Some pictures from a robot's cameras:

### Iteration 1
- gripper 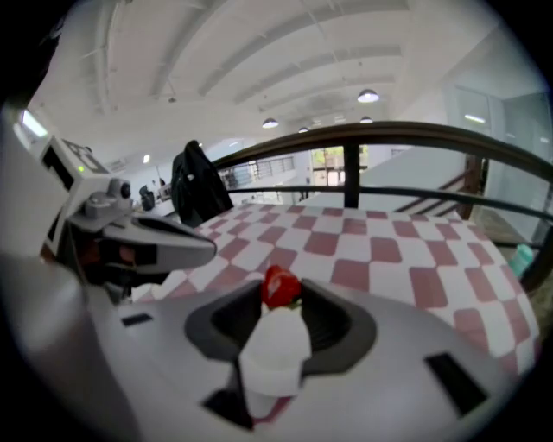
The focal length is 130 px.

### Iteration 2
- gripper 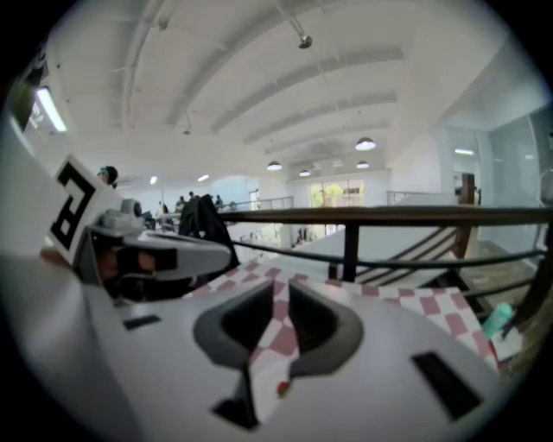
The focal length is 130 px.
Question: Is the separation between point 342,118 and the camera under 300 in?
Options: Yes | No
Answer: Yes

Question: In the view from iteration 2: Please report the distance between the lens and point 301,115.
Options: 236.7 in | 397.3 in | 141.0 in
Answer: 141.0 in

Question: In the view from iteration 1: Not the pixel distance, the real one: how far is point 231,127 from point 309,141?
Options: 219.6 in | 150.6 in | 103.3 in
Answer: 219.6 in

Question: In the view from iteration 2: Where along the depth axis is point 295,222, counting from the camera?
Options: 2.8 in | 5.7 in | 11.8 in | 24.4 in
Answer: 24.4 in

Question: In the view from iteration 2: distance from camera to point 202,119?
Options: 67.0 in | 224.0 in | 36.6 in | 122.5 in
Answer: 122.5 in

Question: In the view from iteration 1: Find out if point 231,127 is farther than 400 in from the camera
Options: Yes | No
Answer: No

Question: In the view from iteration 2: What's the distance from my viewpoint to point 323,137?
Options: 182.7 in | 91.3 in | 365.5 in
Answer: 182.7 in

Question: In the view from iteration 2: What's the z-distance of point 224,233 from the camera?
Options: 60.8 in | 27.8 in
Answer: 27.8 in

